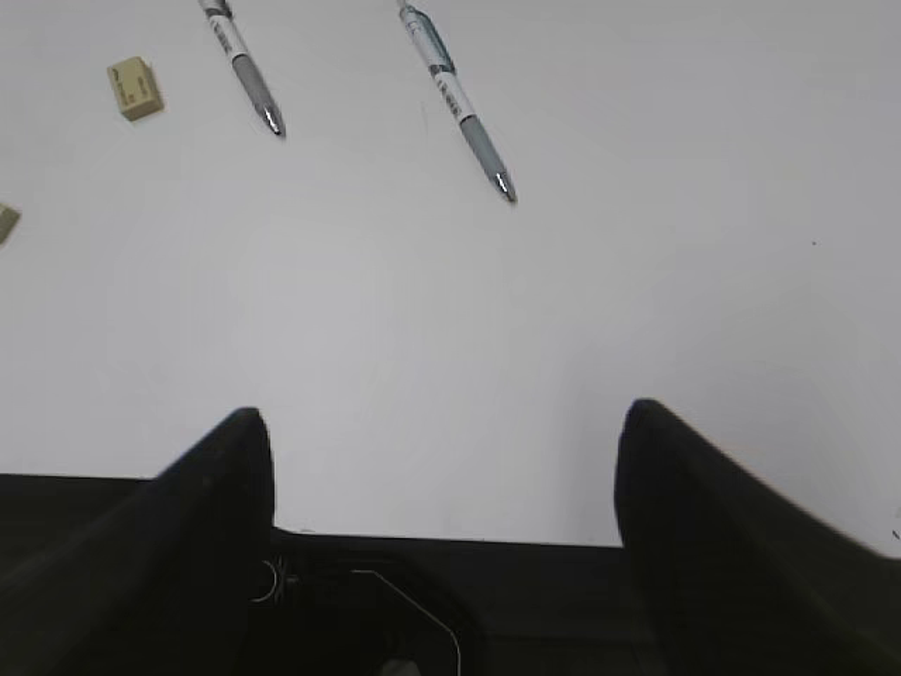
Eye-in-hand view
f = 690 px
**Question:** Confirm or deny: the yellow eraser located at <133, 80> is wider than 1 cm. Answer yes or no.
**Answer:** Yes.

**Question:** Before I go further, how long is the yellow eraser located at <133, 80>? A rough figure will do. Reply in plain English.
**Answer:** Somewhere around 3 cm.

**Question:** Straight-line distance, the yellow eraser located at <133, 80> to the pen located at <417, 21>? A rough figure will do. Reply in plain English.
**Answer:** Estimated: 17 cm.

